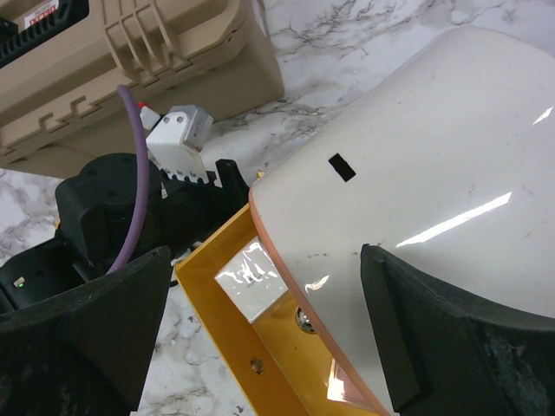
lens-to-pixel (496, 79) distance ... 7 inches
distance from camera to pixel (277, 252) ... 7 inches
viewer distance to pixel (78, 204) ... 9 inches
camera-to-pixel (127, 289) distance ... 4 inches
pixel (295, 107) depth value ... 19 inches
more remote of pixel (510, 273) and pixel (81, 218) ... pixel (81, 218)
